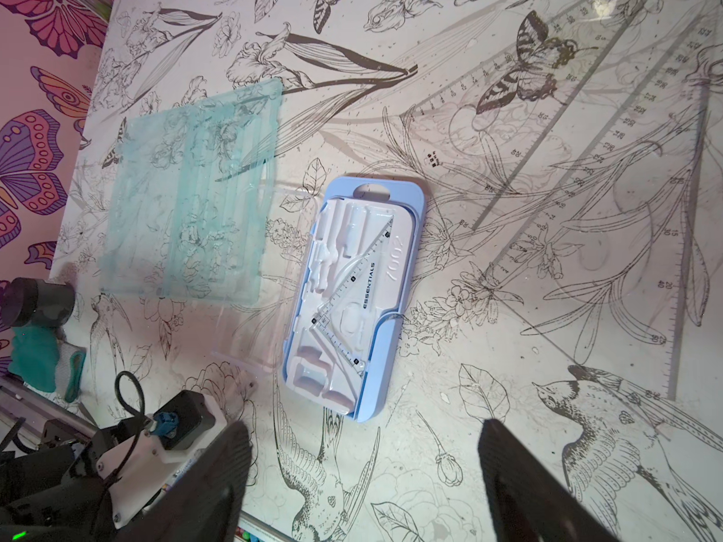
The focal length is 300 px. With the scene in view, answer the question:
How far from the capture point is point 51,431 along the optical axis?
0.46 metres

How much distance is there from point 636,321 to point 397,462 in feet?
0.66

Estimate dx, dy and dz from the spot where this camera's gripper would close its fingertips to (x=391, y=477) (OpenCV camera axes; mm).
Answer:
(24, 111, 160)

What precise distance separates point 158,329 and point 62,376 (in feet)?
0.68

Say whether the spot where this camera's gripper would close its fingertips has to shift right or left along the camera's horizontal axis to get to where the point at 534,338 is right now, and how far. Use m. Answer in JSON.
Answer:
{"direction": "right", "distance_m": 0.127}

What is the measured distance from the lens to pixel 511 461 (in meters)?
0.08

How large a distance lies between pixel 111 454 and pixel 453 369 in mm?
286

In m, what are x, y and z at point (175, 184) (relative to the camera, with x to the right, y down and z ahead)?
(-0.265, -0.116, 0.433)

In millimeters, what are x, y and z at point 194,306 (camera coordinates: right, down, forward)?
(-207, 41, 382)

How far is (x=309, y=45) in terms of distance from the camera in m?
0.36

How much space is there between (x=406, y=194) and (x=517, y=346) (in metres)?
0.15

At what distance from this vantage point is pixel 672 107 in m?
0.21

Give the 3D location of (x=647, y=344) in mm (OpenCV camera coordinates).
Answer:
(187, 45, 199)

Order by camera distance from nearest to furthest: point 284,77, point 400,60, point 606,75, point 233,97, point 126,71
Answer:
point 606,75
point 400,60
point 284,77
point 233,97
point 126,71

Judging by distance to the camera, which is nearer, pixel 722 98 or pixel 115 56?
pixel 722 98

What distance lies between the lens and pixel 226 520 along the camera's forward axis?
84 millimetres

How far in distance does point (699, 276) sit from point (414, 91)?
0.843 feet

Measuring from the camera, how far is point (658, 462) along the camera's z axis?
19.0 cm

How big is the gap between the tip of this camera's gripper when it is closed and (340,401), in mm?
176

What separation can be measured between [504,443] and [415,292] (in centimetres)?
19.0

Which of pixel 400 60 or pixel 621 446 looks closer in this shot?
pixel 621 446

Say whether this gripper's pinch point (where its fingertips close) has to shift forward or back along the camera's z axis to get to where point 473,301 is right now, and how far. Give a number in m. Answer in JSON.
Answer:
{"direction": "forward", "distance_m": 0.152}

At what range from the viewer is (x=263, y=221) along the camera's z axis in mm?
353

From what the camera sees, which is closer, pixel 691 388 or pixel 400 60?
pixel 691 388

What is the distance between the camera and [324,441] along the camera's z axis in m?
0.29

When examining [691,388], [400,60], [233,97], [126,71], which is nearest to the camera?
[691,388]

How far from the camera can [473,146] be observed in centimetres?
26.5
